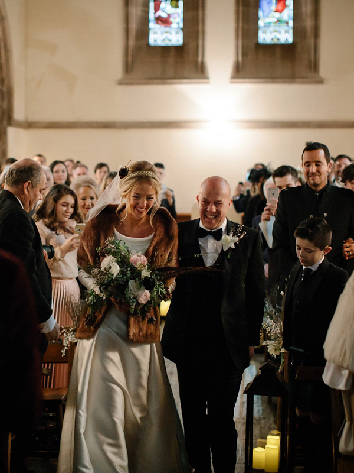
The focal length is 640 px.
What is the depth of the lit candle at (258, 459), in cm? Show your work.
Edge pixels: (259, 446), (258, 469)
Real size ≈ 13.7 cm
Size in the image = √((259 - 258)² + (469 - 446)²) = 23 px
Distance from the camera = focal length × real size / size in the image = 640 × 13.7 / 23 = 381.2 cm
